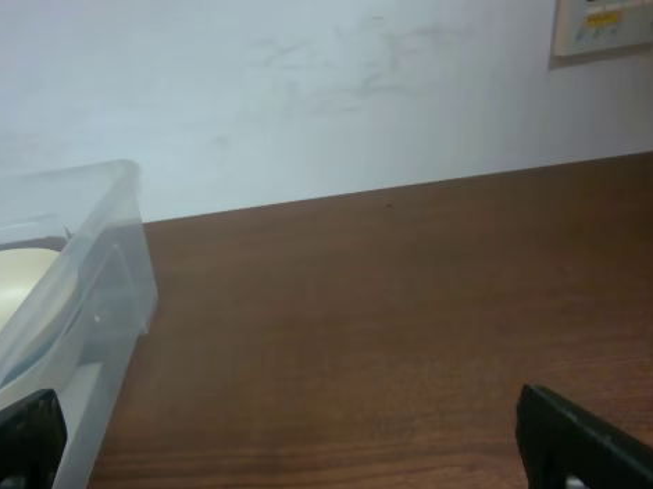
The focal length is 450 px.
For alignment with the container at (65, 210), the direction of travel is left.
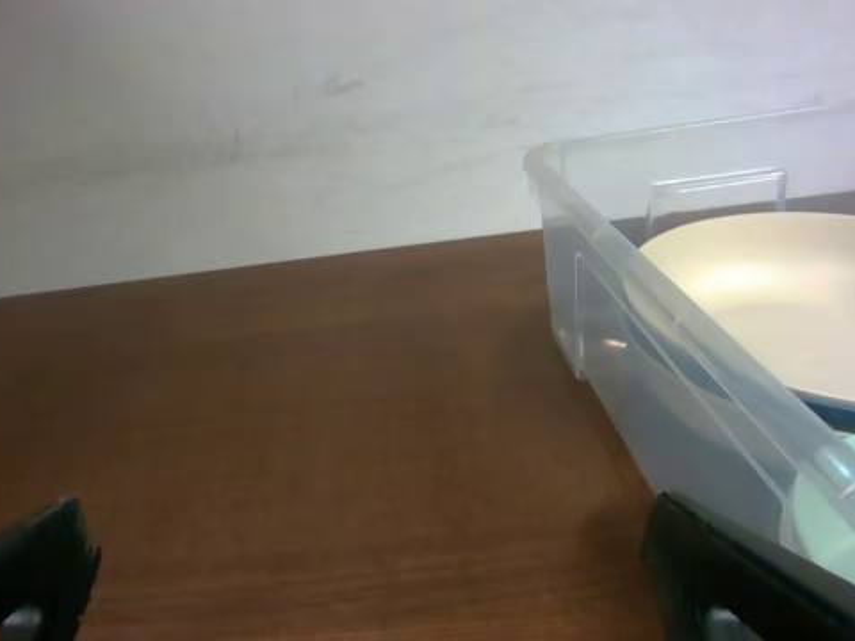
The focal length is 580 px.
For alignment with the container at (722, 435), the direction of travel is right.
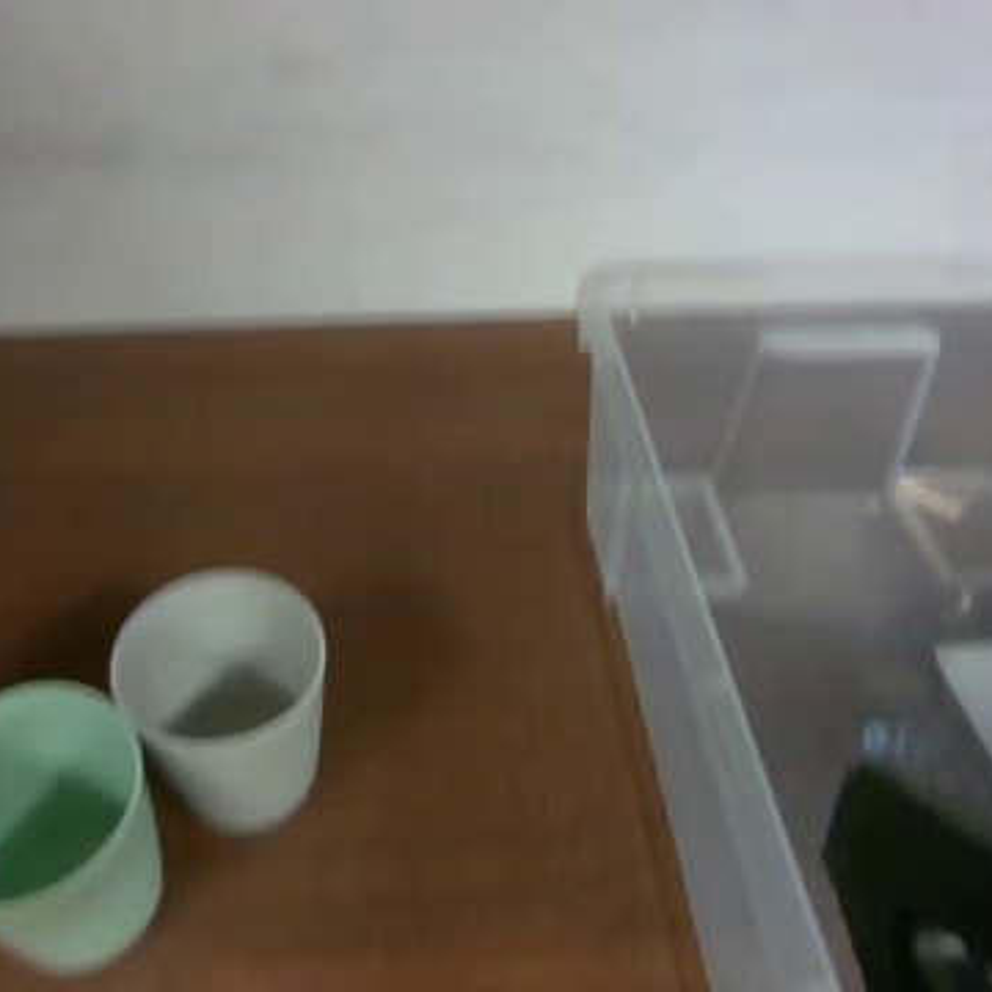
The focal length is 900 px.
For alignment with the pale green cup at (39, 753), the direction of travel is left.
